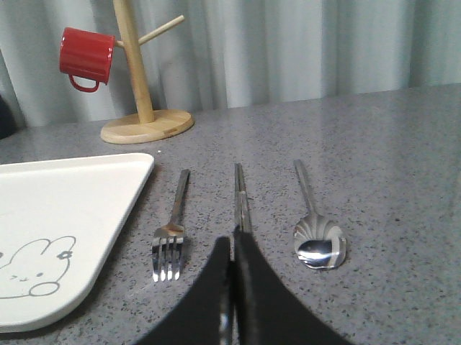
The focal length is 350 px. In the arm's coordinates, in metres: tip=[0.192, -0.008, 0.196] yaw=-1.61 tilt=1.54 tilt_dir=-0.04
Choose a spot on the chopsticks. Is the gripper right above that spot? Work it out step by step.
Chopsticks: pixel (241, 195)
Where the gripper would land: below the picture
Offset right in the picture: about -0.001 m
Offset up in the picture: about 0.213 m
Picture right, in the arm's axes = (cos(yaw), sin(yaw)) = (cos(-1.61), sin(-1.61)) = (-0.039, -0.999)
Picture up, in the arm's axes = (-sin(yaw), cos(yaw)) = (0.999, -0.039)
Move = offset right * picture right + offset up * picture up = -0.001 * (-0.039, -0.999) + 0.213 * (0.999, -0.039) = (0.213, -0.007) m
Target = tip + move = (0.192, -0.008) + (0.213, -0.007) = (0.405, -0.015) m
Distance to move = sqrt(0.213^2 + (-0.007)^2) = 0.213 m
Lined up (within 0.02 m)? 0.213 >= 0.02, so no
